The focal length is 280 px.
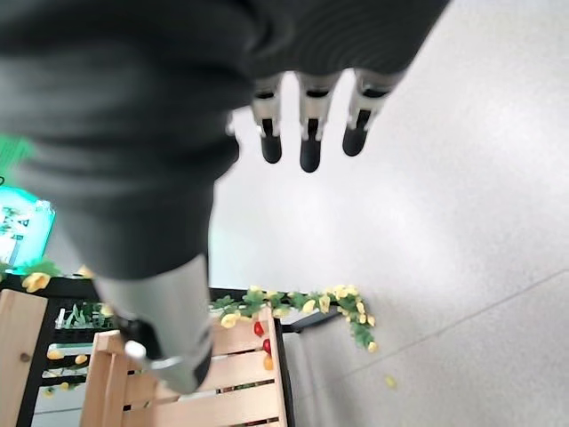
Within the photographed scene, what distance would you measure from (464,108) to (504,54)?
124 mm

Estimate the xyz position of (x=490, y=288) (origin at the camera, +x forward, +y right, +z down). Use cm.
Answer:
(54.7, 42.7, 11.8)

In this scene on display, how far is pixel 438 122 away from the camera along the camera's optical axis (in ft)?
2.257

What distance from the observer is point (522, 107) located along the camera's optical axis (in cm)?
55.7

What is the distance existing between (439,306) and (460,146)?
1.196 ft

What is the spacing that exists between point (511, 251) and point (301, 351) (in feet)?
2.065

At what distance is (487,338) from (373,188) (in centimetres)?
44.0

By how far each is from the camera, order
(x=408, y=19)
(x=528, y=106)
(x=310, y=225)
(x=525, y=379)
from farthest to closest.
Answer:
(x=310, y=225) → (x=528, y=106) → (x=525, y=379) → (x=408, y=19)

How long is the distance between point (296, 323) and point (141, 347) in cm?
84.4

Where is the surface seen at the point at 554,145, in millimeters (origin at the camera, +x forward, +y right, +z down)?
(509, 520, -153)

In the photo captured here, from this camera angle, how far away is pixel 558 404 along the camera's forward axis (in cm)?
44.2

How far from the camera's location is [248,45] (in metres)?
0.061

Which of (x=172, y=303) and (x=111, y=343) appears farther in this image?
(x=111, y=343)

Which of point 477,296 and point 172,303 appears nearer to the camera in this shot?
point 172,303

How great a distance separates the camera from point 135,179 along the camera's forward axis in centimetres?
6.1

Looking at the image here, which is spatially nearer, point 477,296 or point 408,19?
point 408,19

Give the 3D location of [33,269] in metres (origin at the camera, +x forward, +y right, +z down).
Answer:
(0.428, -0.367, 0.063)

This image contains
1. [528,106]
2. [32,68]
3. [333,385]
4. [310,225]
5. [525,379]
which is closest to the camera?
[32,68]

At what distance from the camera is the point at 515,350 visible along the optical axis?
0.502 m

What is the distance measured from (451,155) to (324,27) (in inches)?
28.27

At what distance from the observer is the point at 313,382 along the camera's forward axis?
84.5 cm

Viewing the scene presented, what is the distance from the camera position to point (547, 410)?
0.452 metres

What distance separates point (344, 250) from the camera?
0.845m
